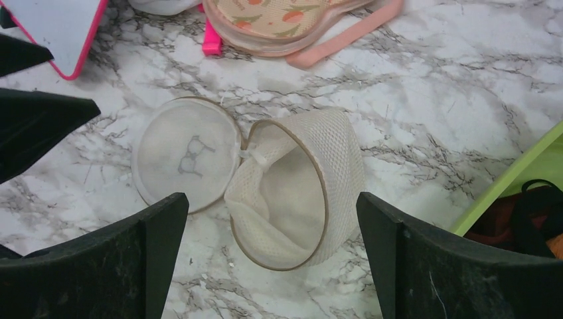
Prompt: How deep is the lid at (x=186, y=147) relative to the fingertips, in the gripper's pointing direction (centimeters)? Format: JSON
Response: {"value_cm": 18.8}

Prompt: Exercise: find the lateral displacement from the fingertips to the lid at (x=186, y=147). (Unit: centimeters) Format: JSON Positive means left.
Response: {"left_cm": 12.4}

Prompt: Approach-axis distance from fingertips to the pink strap at (x=303, y=59), please. (Unit: centimeters) Format: JSON
Response: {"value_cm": 27.1}

Prompt: Right or left: which way to slide the gripper toward the pink strap at (x=303, y=59)? Format: JSON
Response: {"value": "right"}

